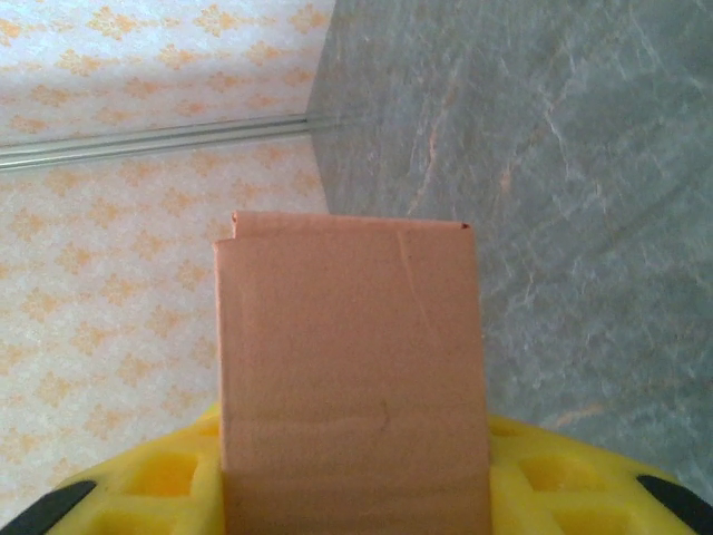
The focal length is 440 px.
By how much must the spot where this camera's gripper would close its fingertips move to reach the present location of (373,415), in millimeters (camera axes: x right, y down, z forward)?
(2, -12, -28)

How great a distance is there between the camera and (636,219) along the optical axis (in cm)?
22.8

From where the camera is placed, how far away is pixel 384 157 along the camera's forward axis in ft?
1.750

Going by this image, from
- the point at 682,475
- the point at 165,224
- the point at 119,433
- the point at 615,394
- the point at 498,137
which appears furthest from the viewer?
the point at 165,224

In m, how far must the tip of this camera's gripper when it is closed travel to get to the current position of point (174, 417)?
0.768

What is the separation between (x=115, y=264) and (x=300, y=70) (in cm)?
46.8

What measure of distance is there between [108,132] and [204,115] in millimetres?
170

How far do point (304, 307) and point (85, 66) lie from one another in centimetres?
70.5

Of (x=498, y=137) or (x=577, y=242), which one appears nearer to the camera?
(x=577, y=242)

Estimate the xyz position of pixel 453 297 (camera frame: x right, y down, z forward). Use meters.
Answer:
(0.014, 0.005, 0.068)

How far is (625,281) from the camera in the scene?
242mm

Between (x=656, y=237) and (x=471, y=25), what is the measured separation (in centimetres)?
20.7

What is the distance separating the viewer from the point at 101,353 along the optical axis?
73.9 cm

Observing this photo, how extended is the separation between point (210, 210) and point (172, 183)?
8.5cm

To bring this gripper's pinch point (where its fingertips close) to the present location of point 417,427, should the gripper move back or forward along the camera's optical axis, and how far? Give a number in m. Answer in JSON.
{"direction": "back", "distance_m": 0.028}

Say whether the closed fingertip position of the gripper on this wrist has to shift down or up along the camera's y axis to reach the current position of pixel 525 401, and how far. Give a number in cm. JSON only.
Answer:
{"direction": "down", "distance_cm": 7.9}

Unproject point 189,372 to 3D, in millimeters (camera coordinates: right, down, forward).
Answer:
(-303, 193, 769)

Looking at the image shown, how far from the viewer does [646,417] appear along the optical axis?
24.8 cm

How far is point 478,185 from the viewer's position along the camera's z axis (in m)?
0.358

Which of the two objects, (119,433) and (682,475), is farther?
(119,433)

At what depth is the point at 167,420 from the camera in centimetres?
74.7

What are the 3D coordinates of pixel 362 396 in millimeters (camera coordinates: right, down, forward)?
(0, 20, 66)

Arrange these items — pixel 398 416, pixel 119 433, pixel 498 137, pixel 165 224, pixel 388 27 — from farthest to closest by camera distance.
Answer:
pixel 165 224 > pixel 119 433 > pixel 388 27 > pixel 498 137 > pixel 398 416

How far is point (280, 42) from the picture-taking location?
0.646 meters

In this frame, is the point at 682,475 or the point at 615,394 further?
the point at 615,394

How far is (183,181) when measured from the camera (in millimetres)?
824

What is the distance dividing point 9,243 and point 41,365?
0.214 m
